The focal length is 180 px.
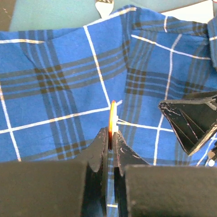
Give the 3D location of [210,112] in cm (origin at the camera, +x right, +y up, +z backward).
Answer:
(10.3, -0.4, -17.4)

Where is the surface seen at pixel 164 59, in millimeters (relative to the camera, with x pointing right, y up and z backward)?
(85, 74, -267)

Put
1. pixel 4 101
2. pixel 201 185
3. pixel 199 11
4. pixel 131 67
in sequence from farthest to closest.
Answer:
pixel 199 11 > pixel 131 67 > pixel 4 101 > pixel 201 185

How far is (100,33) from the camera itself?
215mm

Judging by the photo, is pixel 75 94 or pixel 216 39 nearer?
pixel 75 94

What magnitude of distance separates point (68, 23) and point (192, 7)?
203 mm

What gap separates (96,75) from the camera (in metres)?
0.226

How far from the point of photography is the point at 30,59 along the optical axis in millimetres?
217

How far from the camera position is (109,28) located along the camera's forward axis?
0.702 feet

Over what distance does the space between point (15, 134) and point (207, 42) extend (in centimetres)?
30.1

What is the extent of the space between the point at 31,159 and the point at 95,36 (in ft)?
0.562

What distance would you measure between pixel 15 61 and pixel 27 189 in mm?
219

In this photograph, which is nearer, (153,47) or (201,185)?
(201,185)

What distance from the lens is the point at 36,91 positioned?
224mm

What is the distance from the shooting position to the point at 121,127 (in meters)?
0.242

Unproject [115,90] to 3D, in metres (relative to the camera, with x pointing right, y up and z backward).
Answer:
(0.010, 0.024, -0.237)

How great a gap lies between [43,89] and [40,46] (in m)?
0.052

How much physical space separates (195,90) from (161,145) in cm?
10.6

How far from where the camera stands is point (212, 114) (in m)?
0.172

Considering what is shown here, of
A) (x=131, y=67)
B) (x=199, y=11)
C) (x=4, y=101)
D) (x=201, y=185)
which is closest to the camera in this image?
(x=201, y=185)

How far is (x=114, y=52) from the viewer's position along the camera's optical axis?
0.743 feet

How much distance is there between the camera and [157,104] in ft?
0.844
